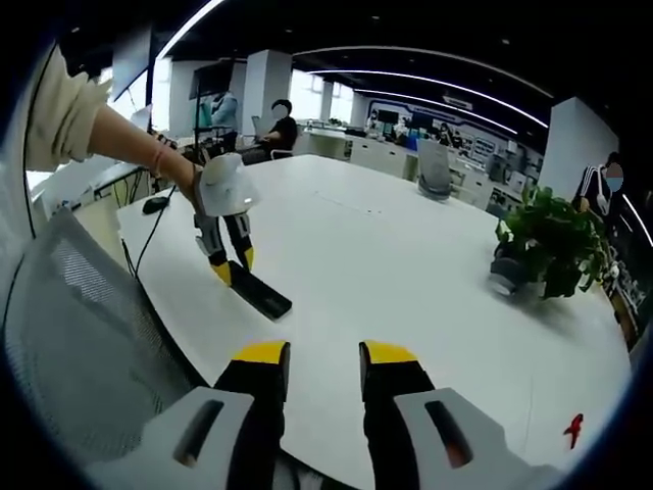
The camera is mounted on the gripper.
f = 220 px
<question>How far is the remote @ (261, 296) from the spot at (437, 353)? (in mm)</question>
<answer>Close to 286mm.</answer>
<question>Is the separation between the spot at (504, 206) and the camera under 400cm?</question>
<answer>yes</answer>
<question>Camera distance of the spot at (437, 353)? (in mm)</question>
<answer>The spot at (437, 353) sits about 261mm away.</answer>
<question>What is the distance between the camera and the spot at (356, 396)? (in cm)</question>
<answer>I'd say 20.9cm.</answer>
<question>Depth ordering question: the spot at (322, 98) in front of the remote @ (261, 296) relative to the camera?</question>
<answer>no</answer>
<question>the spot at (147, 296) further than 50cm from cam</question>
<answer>no</answer>
